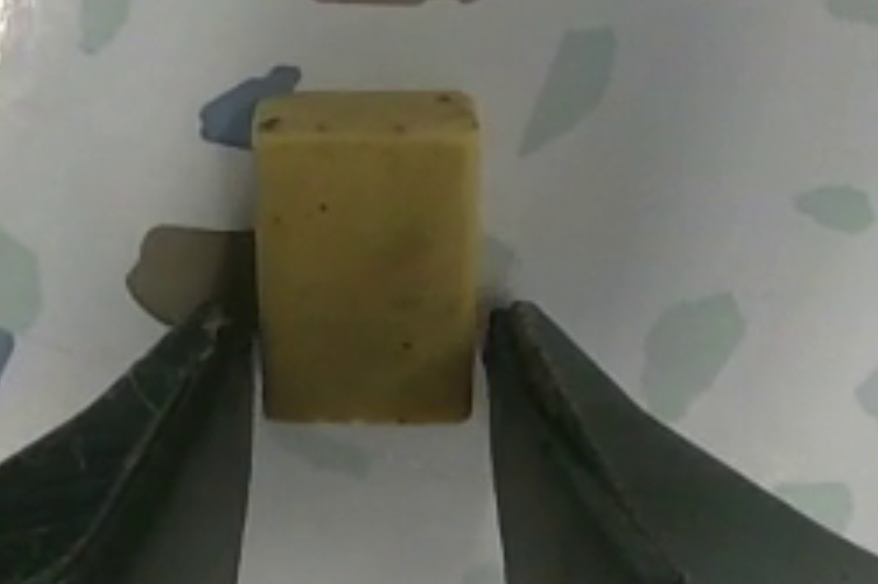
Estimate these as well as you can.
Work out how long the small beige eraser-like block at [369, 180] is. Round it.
3 cm
